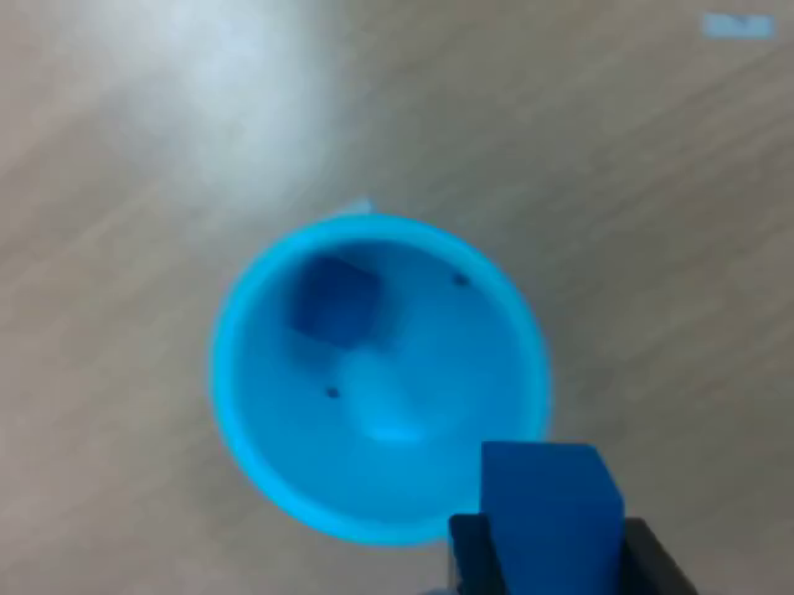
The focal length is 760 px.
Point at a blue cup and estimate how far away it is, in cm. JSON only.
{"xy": [376, 350], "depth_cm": 29.3}
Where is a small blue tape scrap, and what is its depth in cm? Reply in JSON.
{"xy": [721, 25], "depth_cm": 26.8}
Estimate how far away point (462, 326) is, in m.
0.287
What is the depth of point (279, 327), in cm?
27.1
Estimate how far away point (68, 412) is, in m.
0.314
